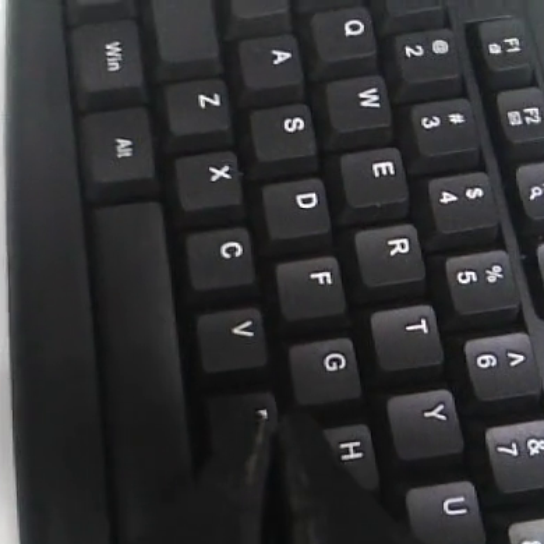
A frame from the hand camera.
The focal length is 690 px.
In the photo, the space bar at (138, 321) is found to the left of the gripper.
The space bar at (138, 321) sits 0.15 meters from the camera.
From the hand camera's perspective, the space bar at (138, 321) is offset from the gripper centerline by 0.02 meters up.
